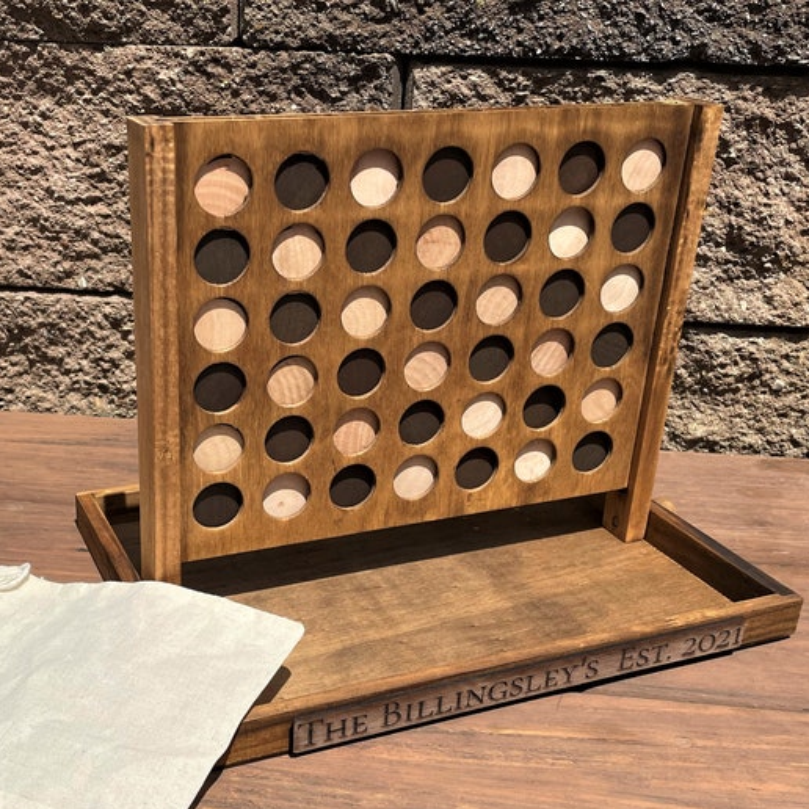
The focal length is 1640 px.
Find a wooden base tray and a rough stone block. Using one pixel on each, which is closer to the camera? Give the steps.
Wooden base tray: pixel (466, 613), depth ~ 109.4 cm
Rough stone block: pixel (71, 145), depth ~ 138.9 cm
Compare the depths: 109.4 < 138.9
Closer: wooden base tray
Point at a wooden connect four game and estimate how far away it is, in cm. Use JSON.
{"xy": [422, 403], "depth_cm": 108.9}
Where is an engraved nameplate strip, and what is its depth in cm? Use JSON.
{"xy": [508, 685], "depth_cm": 101.8}
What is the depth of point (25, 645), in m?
1.029
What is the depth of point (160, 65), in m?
1.351
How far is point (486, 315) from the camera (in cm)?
107.5
